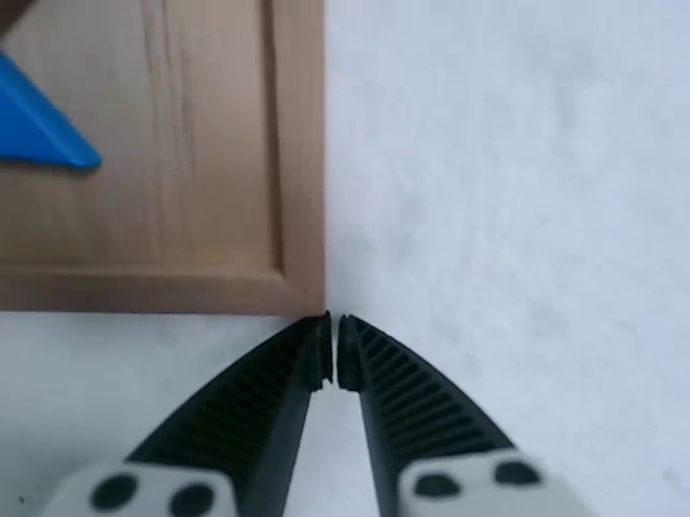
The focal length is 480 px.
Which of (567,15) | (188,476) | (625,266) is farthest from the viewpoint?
(625,266)

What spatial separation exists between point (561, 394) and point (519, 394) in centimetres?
1.1

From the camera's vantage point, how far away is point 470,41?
0.328ft

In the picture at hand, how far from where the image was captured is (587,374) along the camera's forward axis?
131 mm

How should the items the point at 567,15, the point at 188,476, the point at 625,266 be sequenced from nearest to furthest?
1. the point at 188,476
2. the point at 567,15
3. the point at 625,266

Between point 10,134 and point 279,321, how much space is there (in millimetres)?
71

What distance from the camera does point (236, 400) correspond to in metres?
0.10

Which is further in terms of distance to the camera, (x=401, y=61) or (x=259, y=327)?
(x=259, y=327)

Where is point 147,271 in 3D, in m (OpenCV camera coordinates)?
(-0.050, 0.003, 0.116)

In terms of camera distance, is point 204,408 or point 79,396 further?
point 79,396

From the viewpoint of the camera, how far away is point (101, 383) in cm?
13.3

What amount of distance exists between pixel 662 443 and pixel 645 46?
0.11 metres

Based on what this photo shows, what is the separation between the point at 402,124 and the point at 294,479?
0.11 meters

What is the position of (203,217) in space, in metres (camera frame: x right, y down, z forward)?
(-0.035, -0.010, 0.112)

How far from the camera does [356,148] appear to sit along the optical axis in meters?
0.11

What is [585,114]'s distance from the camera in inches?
4.17

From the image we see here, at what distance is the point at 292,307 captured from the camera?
0.12 m

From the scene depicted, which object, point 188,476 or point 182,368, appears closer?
point 188,476

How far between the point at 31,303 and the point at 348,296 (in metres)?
0.08

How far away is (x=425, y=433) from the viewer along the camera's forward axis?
3.46 inches

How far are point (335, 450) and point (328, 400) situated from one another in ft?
0.06

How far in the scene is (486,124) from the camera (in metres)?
0.11

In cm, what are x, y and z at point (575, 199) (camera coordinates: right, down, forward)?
(5.1, -1.4, 11.3)
